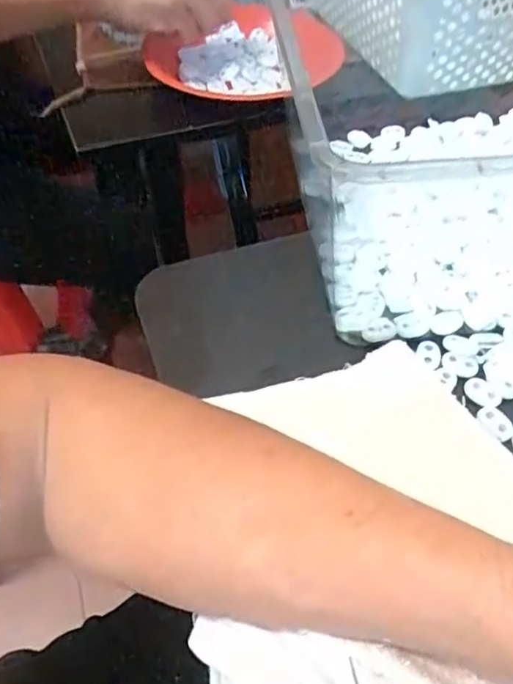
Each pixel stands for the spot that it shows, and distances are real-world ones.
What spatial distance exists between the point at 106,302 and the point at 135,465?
0.73 m

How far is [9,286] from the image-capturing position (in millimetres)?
844

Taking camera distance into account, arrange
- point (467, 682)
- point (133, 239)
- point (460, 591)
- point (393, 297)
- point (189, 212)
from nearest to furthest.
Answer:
point (460, 591), point (467, 682), point (393, 297), point (189, 212), point (133, 239)

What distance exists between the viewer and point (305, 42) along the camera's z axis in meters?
0.66

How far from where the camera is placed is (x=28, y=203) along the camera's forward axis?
813 millimetres

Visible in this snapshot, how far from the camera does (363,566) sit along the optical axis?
0.21 metres

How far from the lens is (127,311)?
955mm

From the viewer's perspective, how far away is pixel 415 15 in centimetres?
51.6

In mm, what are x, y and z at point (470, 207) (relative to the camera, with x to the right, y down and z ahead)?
(167, -105, 436)

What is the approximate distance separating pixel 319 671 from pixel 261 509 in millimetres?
76

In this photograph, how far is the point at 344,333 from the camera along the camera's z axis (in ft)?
1.20

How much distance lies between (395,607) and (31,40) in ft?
1.96

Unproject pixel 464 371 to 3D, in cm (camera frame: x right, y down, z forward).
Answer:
(12.8, 1.8, 34.6)

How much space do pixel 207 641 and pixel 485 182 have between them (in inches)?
15.03

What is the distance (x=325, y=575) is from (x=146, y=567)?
76 mm

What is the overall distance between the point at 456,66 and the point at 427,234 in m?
0.25

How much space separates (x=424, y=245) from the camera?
41.1 centimetres

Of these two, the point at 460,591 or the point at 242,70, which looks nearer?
the point at 460,591

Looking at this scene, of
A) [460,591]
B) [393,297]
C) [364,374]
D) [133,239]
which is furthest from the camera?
[133,239]

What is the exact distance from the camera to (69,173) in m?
0.78

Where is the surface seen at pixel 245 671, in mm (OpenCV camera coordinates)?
(-4, 137, 246)

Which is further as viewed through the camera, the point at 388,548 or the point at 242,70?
the point at 242,70

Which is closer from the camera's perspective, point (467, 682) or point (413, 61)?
point (467, 682)
